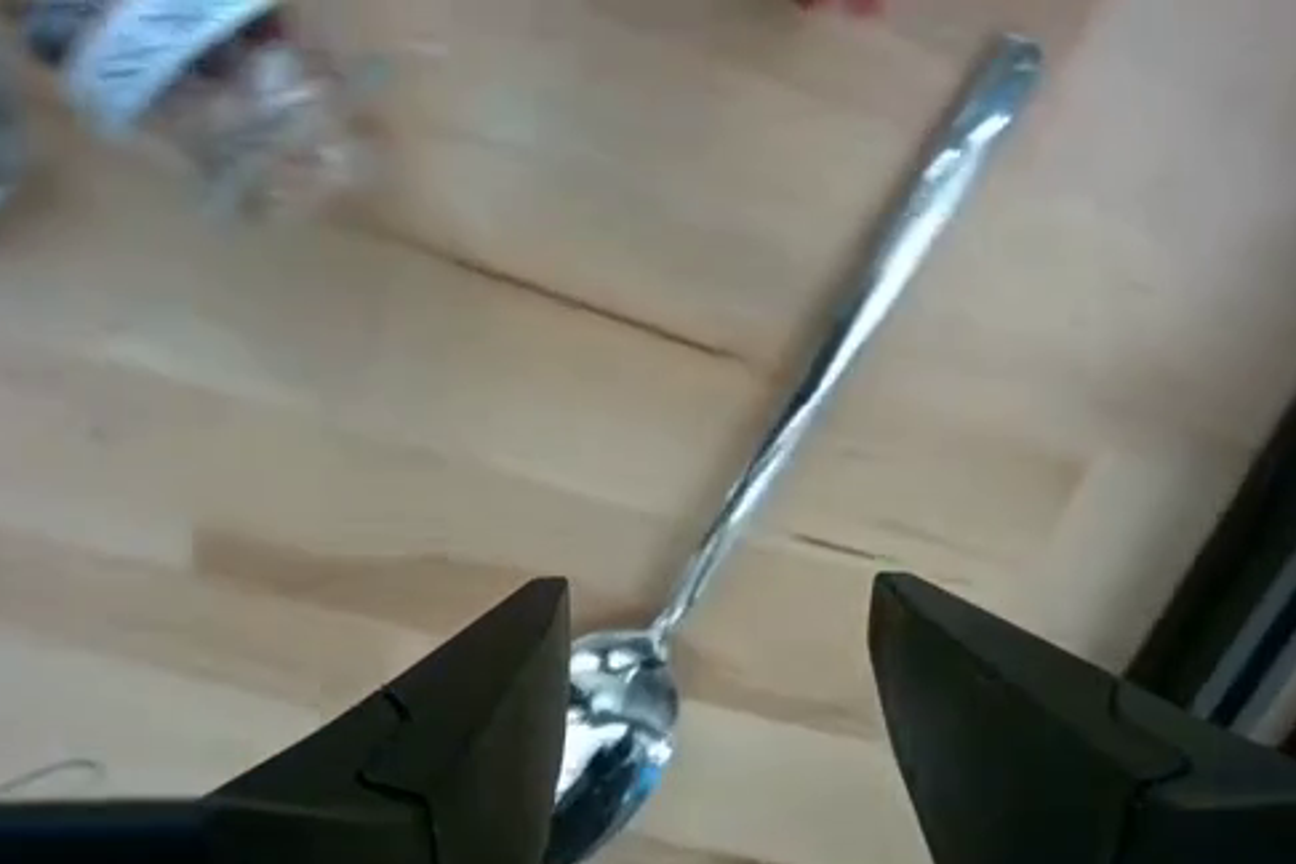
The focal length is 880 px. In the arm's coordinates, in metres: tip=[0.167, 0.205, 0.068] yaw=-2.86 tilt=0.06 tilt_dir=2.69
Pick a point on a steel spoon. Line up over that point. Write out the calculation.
Steel spoon: at (614, 716)
Where the gripper would land: (687, 408)
Gap right in the image ≈ -0.018 m
Gap up in the image ≈ -0.068 m
Image right, in the arm's axes = (cos(yaw), sin(yaw)) = (cos(-2.86), sin(-2.86)) = (-0.961, -0.278)
Image up, in the arm's axes = (-sin(yaw), cos(yaw)) = (0.278, -0.961)
Move = gap right · image right + gap up · image up = -0.018 · (-0.961, -0.278) + (-0.068) · (0.278, -0.961) = (-0.002, 0.070) m
Target = tip + move = (0.167, 0.205) + (-0.002, 0.070) = (0.165, 0.275) m
Length of the move = √((-0.002)² + 0.070²) = 0.070 m
Lined up to begin with (within 0.02 m)? 0.070 ≥ 0.02, so no
